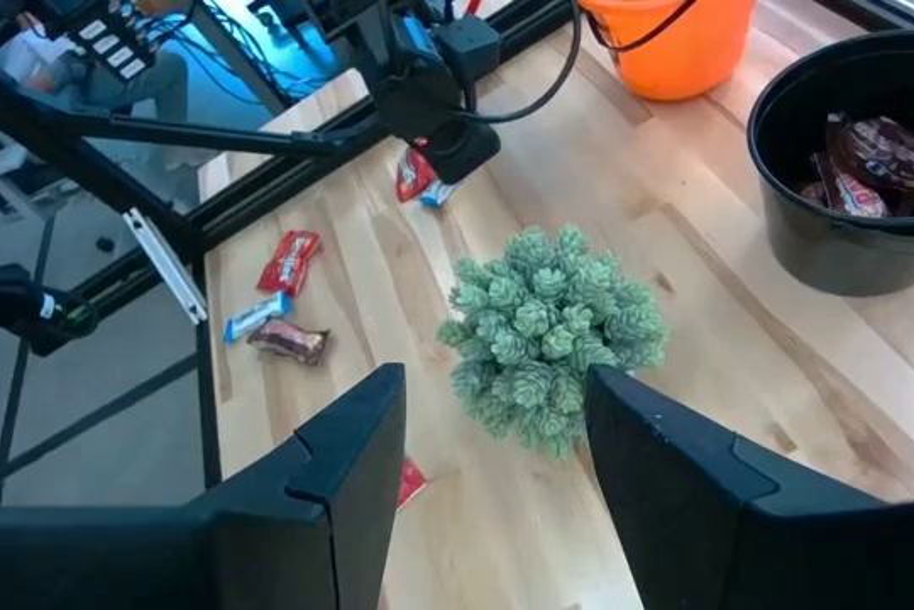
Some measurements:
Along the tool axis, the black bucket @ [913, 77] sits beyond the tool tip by two hundred eighty-four millimetres.
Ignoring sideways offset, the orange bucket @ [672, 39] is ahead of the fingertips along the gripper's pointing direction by three hundred ninety-eight millimetres.
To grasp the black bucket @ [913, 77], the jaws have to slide right.
